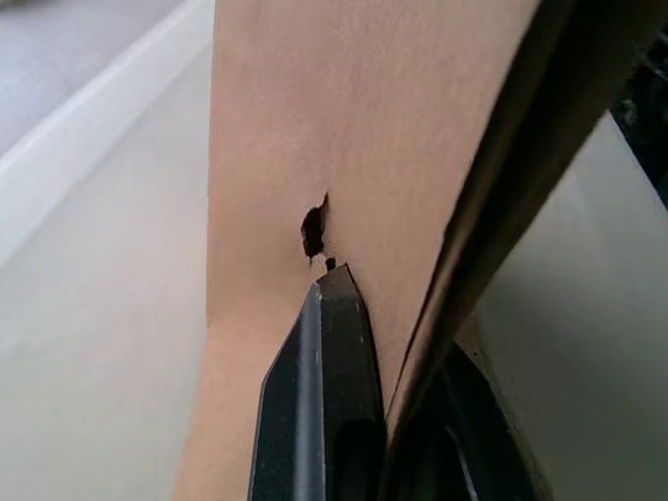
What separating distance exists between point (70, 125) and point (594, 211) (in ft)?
0.94

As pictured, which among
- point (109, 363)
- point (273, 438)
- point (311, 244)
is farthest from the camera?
point (109, 363)

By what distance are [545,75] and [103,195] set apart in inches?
8.58

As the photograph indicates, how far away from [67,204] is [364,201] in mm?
196

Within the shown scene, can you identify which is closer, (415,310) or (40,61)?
(415,310)

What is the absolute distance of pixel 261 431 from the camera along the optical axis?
0.06 m

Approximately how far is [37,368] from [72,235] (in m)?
0.07

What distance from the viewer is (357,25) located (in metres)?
0.08

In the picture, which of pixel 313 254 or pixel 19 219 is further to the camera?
pixel 19 219

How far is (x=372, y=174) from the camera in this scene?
7.4 cm

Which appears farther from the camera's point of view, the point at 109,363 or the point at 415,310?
the point at 109,363

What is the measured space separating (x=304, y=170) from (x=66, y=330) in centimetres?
11.9

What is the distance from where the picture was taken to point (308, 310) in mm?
73

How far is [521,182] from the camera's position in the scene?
6.2 centimetres

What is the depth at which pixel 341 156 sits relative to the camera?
9.1 cm

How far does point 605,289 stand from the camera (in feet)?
0.72

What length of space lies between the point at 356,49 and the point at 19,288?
6.82 inches

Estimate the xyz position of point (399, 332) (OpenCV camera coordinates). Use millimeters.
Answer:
(8, 11, 63)

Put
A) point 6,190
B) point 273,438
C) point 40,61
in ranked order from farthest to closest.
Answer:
1. point 40,61
2. point 6,190
3. point 273,438

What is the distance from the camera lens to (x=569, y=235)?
0.788 feet

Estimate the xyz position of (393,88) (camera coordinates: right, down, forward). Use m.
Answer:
(0.008, -0.022, 0.068)

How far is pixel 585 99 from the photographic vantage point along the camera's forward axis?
5.5 cm

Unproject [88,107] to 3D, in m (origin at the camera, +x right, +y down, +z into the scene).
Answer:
(-0.145, -0.084, 0.281)
